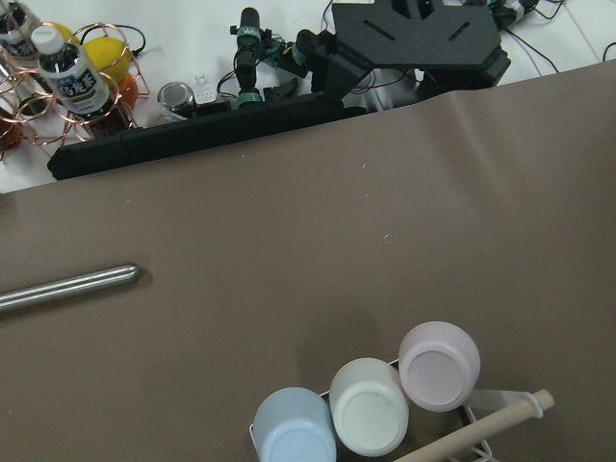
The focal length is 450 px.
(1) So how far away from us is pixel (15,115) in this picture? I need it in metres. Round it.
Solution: 0.66 metres.
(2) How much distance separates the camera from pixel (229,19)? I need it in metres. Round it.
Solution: 0.79 metres.
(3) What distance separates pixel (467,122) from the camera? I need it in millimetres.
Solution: 618 millimetres.
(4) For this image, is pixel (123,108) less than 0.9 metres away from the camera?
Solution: Yes.
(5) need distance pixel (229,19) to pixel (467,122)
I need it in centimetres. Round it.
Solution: 45 centimetres.
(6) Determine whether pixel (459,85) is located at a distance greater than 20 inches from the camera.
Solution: Yes.
